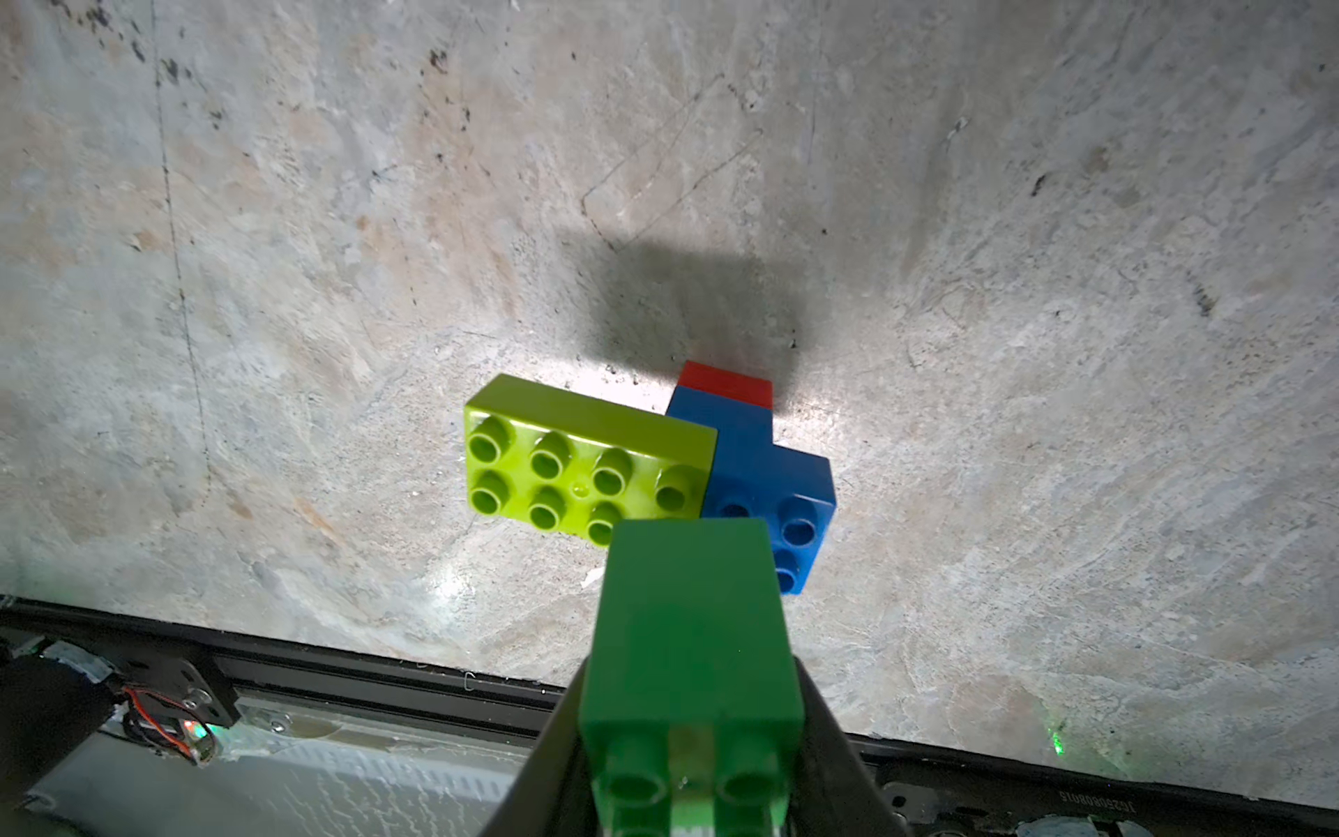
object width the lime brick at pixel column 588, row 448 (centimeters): 3
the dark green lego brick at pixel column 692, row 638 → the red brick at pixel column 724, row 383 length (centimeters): 10
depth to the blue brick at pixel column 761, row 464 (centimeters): 12
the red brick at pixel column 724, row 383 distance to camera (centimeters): 16
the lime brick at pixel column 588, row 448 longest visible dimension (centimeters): 6
